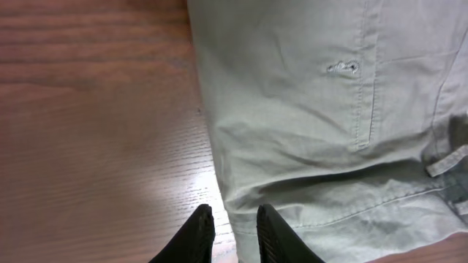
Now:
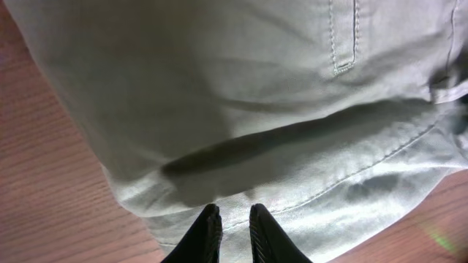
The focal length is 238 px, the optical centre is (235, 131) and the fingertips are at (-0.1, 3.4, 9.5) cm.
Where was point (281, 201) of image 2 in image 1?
[314, 219]
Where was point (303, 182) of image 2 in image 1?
[328, 208]
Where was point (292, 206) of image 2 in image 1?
[322, 224]
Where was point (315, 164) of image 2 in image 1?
[336, 199]
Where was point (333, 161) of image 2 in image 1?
[348, 199]
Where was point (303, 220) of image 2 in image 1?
[327, 237]
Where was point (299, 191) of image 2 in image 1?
[326, 214]
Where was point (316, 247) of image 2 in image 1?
[332, 258]
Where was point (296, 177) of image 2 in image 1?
[324, 205]
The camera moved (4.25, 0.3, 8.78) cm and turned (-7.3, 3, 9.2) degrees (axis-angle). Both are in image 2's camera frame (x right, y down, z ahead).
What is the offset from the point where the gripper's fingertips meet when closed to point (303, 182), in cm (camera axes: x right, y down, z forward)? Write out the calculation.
In image 1: (328, 208)
Lens distortion: small, but the shift is too small to rely on once the turn is undone
Depth by eye ≈ 15.1 cm
Right of the camera = (x − centre x) × depth / focal length = (303 − 235) × 15.1 / 238 = 4.3 cm
Down from the camera = (y − centre y) × depth / focal length = (182 − 131) × 15.1 / 238 = 3.2 cm
Offset = (right, down, depth) − fingertips = (4.3, 3.2, 15.1) − (-0.1, 3.4, 9.5) = (4.4, -0.2, 5.6) cm
Between the fingers? no
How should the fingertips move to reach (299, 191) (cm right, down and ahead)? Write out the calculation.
In image 1: (326, 214)
Lens distortion: small, but the shift is too small to rely on once the turn is undone
Depth by eye ≈ 15.3 cm
Right of the camera = (x − centre x) × depth / focal length = (299 − 235) × 15.3 / 238 = 4.1 cm
Down from the camera = (y − centre y) × depth / focal length = (191 − 131) × 15.3 / 238 = 3.9 cm
Offset = (right, down, depth) − fingertips = (4.1, 3.9, 15.3) − (-0.1, 3.4, 9.5) = (4.2, 0.5, 5.8) cm
Between the fingers? no
